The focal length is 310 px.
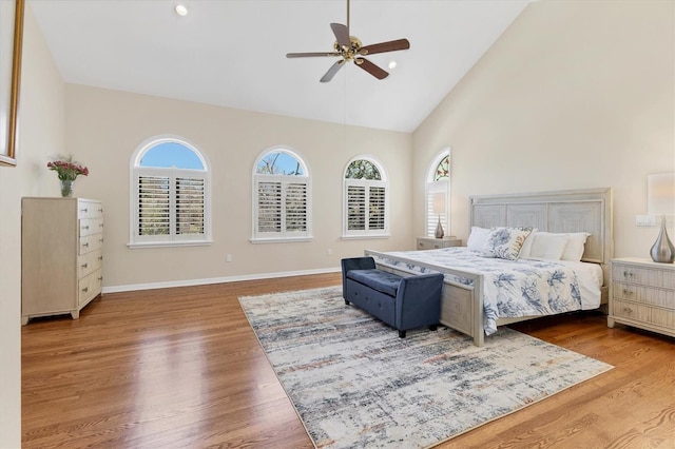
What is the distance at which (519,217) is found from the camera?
4852 mm

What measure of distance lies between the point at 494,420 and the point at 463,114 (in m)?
5.42

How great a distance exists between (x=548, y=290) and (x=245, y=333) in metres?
3.28

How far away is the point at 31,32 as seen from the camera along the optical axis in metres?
3.73

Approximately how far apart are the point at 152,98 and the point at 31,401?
4.54m

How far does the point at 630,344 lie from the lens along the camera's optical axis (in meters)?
3.07

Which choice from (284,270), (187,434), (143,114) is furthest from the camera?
(284,270)

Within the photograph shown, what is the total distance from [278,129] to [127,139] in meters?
2.51

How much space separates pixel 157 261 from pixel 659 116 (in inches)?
277

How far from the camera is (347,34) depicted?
287 cm

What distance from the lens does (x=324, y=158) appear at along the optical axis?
650 centimetres

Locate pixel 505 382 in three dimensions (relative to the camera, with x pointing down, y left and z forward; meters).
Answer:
(1.19, -1.27, 2.37)

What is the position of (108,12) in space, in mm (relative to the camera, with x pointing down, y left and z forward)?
(-2610, 2817, 3865)

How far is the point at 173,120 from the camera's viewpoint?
5.28 m

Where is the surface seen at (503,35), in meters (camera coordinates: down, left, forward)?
(-3.10, -2.72, 5.16)

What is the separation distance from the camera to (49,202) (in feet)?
12.1

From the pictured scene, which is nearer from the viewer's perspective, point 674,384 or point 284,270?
point 674,384

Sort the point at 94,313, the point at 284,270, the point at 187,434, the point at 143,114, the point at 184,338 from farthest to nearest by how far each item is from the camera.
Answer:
the point at 284,270 > the point at 143,114 > the point at 94,313 > the point at 184,338 > the point at 187,434

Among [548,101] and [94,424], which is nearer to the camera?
[94,424]

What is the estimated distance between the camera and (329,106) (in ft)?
20.1

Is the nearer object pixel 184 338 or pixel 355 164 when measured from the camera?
pixel 184 338

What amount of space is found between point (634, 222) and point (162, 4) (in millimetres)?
6257

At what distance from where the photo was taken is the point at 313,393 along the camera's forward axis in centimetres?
224
